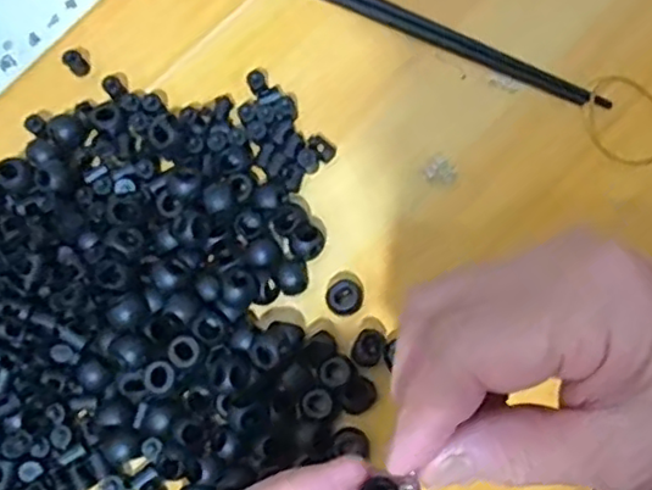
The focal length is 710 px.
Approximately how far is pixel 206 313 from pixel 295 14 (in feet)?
0.55

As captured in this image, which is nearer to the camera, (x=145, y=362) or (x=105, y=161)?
(x=145, y=362)

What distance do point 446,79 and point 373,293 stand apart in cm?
12.0

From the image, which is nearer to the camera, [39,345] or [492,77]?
[39,345]

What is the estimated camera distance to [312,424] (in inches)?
12.80

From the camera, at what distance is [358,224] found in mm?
361

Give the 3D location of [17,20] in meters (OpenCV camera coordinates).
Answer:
(-0.151, -0.111, 0.380)

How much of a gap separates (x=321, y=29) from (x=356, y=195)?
9.3 cm

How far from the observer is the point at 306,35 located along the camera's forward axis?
15.24 inches

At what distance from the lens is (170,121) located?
36.0cm

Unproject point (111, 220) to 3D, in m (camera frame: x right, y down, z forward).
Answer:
(-0.098, -0.011, 0.347)

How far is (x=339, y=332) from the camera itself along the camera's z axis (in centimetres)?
34.8

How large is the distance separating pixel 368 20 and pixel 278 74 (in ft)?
0.18

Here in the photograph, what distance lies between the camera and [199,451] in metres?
0.33

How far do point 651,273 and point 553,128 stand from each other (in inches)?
7.45

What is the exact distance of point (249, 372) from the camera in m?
0.33

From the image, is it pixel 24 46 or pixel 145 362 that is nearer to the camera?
pixel 145 362

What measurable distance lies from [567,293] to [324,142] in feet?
0.68

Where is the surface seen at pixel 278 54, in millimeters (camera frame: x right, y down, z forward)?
(-24, -101, 388)

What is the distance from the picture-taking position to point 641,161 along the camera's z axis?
1.170ft

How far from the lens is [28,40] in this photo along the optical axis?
38.7 cm
